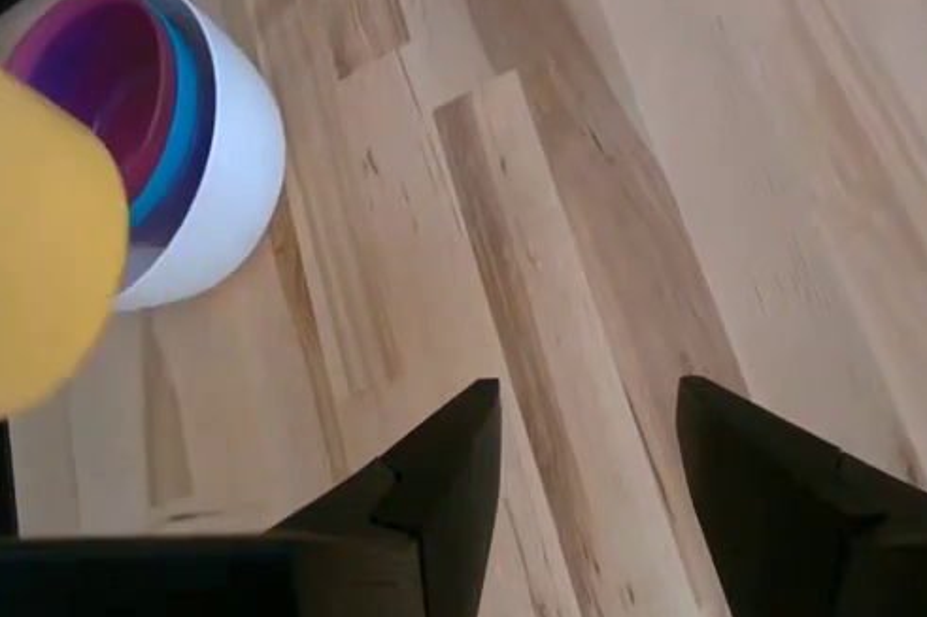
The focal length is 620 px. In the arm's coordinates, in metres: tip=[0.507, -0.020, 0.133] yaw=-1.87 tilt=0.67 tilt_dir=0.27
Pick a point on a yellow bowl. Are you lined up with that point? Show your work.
Yellow bowl: at (23, 182)
Where the gripper would land if lowered vertically: (712, 409)
Offset right in the image ≈ -0.136 m
Offset up in the image ≈ 0.051 m
Image right, in the arm's axes = (cos(yaw), sin(yaw)) = (cos(-1.87), sin(-1.87)) = (-0.295, -0.956)
Image up, in the arm's axes = (-sin(yaw), cos(yaw)) = (0.956, -0.295)
Move = offset right * image right + offset up * image up = -0.136 * (-0.295, -0.956) + 0.051 * (0.956, -0.295) = (0.089, 0.115) m
New position = tip + move = (0.507, -0.020) + (0.089, 0.115) = (0.596, 0.095) m
Length of the move = sqrt(0.089^2 + 0.115^2) = 0.145 m
Lined up (within 0.02 m)? 0.145 >= 0.02, so no
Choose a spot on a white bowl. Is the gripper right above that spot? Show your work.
White bowl: at (174, 272)
Where the gripper would land if lowered vertically: (712, 409)
Offset right in the image ≈ -0.226 m
Offset up in the image ≈ 0.059 m
Image right, in the arm's axes = (cos(yaw), sin(yaw)) = (cos(-1.87), sin(-1.87)) = (-0.295, -0.956)
Image up, in the arm's axes = (-sin(yaw), cos(yaw)) = (0.956, -0.295)
Move = offset right * image right + offset up * image up = -0.226 * (-0.295, -0.956) + 0.059 * (0.956, -0.295) = (0.123, 0.199) m
New position = tip + move = (0.507, -0.020) + (0.123, 0.199) = (0.630, 0.179) m
Length of the move = sqrt(0.123^2 + 0.199^2) = 0.234 m
Lined up (within 0.02 m)? 0.234 >= 0.02, so no
